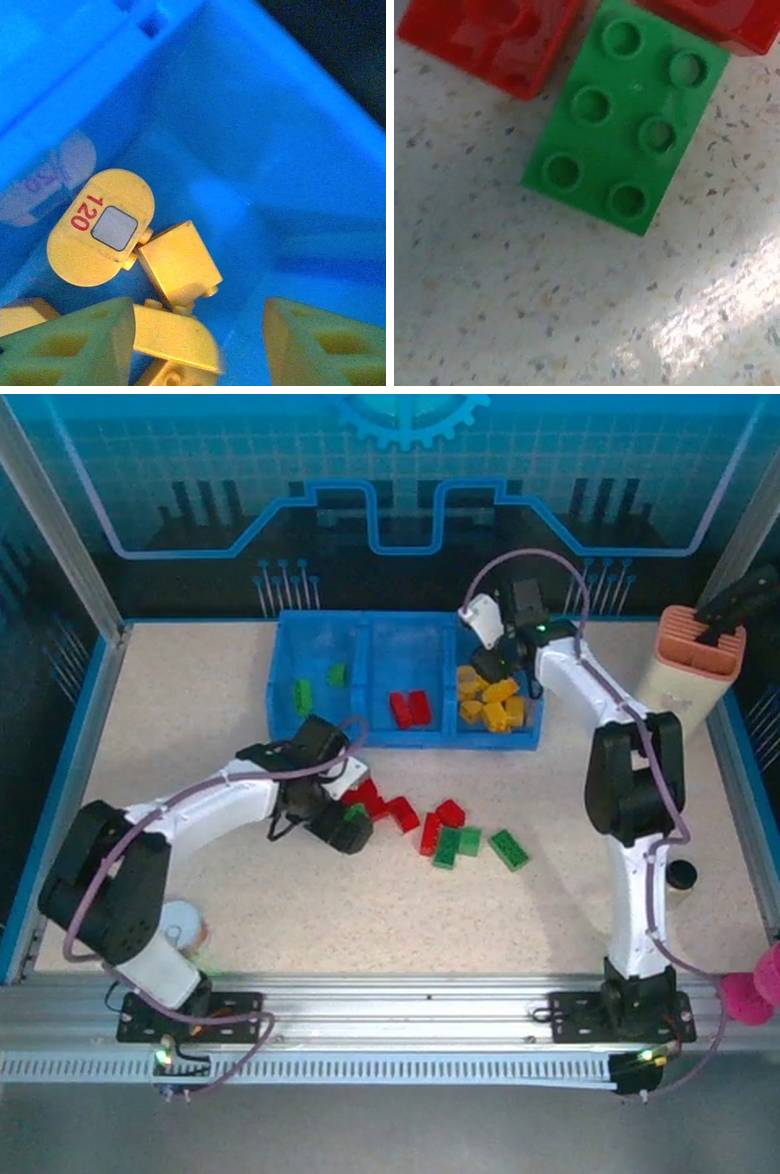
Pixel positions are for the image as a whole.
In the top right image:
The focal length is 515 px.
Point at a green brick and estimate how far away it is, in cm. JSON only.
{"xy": [625, 114], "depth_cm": 11.6}
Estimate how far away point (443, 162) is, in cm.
13.5
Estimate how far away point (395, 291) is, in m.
0.14
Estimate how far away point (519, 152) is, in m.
0.14
